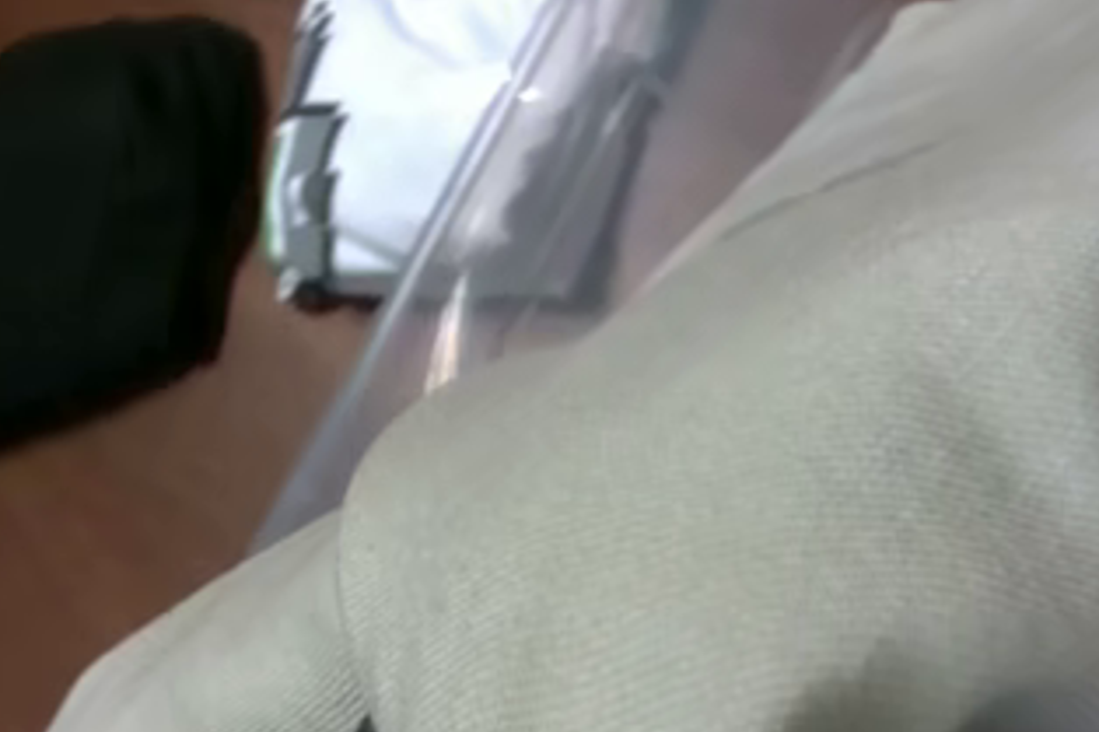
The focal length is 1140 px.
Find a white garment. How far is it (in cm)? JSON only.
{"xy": [967, 418], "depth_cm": 8.7}
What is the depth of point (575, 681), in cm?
7.1
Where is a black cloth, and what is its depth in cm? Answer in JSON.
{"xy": [26, 243], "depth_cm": 48.4}
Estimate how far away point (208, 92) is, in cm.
48.7
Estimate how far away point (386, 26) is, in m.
0.437
